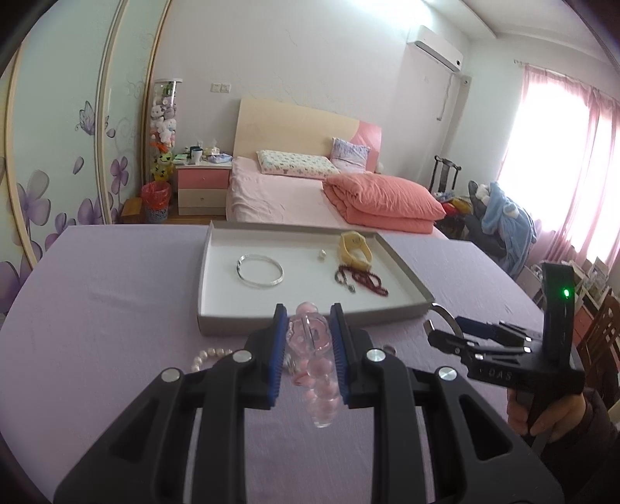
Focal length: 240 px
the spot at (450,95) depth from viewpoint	219.4 cm.
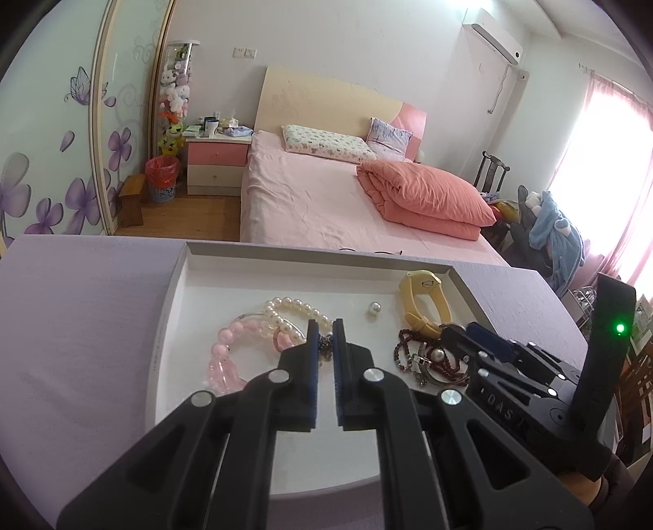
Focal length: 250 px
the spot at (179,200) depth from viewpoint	151.9 cm.
